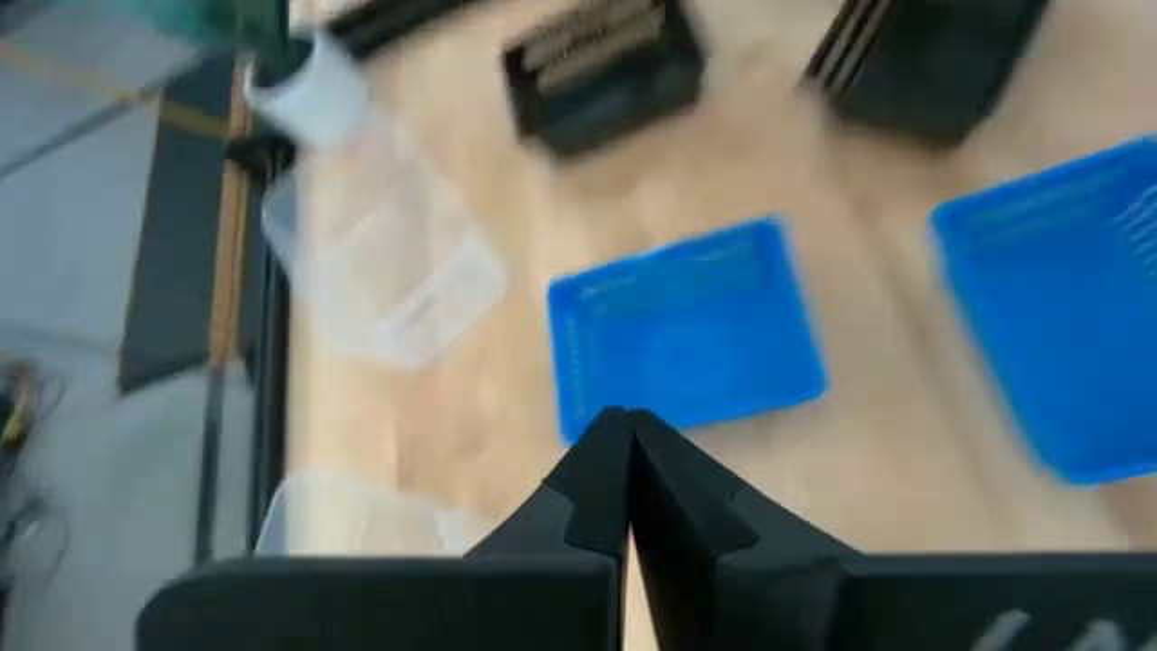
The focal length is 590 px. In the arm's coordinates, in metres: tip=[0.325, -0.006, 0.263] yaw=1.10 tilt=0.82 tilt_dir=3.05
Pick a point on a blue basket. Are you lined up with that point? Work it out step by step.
Blue basket: pixel (1045, 237)
Spot straight below the gripper: (773, 530)
Gap right in the picture ≈ 0.174 m
Gap up in the picture ≈ 0.157 m
Picture right, in the arm's axes = (cos(yaw), sin(yaw)) = (cos(1.10), sin(1.10)) = (0.454, 0.891)
Picture up, in the arm's axes = (-sin(yaw), cos(yaw)) = (-0.891, 0.454)
Move = gap right · picture right + gap up · picture up = 0.174 · (0.454, 0.891) + 0.157 · (-0.891, 0.454) = (-0.061, 0.226) m
New position = tip + move = (0.325, -0.006) + (-0.061, 0.226) = (0.264, 0.220) m
Length of the move = √((-0.061)² + 0.226²) = 0.234 m
Lined up (within 0.02 m)? 0.234 ≥ 0.02, so no
